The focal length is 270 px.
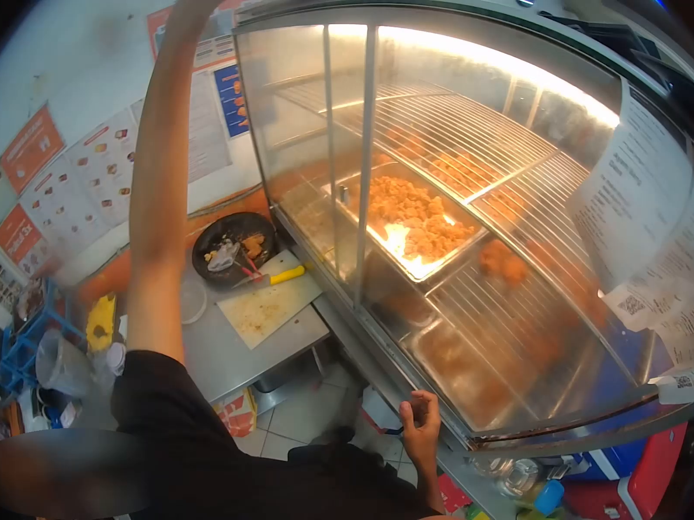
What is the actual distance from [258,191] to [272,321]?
2.078 ft

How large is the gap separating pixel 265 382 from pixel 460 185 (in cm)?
136.2

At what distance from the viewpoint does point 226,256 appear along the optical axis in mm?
935

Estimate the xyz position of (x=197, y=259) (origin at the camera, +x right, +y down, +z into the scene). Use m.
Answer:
(-0.613, -0.007, 0.974)

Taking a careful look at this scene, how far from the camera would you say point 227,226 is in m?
1.125

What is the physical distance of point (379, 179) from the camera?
0.671 metres

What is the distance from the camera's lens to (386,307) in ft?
2.495

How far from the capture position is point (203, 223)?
1.102 meters

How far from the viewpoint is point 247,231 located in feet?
3.576

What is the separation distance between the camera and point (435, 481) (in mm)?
321

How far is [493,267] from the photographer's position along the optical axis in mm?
510

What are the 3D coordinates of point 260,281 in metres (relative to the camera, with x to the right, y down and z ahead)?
(-0.315, 0.075, 0.931)

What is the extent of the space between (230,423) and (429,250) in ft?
4.543

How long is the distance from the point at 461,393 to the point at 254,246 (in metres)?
0.877

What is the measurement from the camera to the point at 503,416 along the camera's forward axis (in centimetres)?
44.0

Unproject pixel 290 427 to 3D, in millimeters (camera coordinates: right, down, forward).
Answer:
(-337, 982, 1316)

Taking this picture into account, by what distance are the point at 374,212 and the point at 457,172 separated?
0.313m

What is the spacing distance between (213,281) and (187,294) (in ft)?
0.393
